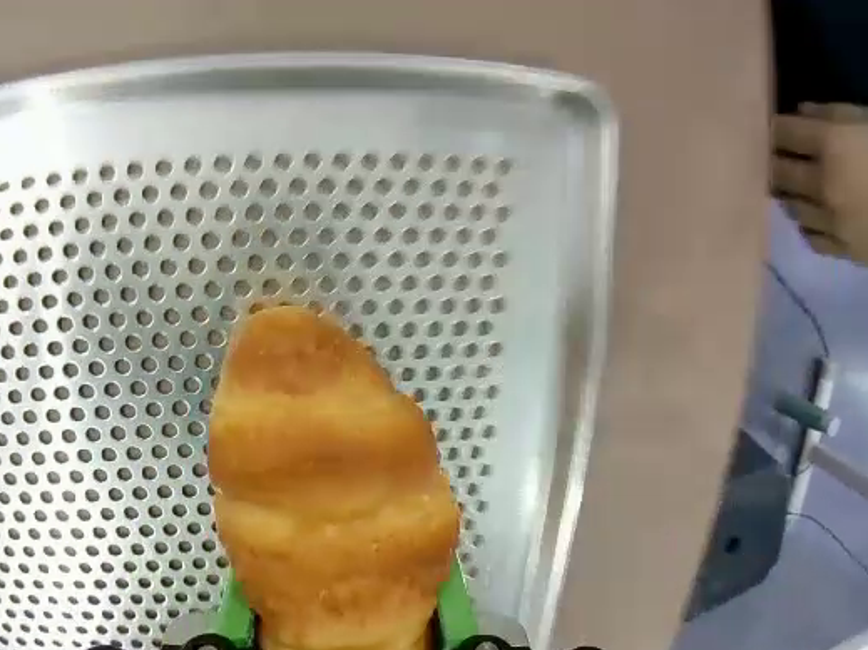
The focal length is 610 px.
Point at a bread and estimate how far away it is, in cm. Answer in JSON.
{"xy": [336, 512], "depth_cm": 10.3}
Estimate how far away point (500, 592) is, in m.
0.22
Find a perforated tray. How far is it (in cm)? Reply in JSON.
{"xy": [39, 253], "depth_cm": 15.6}
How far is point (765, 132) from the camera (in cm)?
17.1
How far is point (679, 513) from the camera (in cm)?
22.1
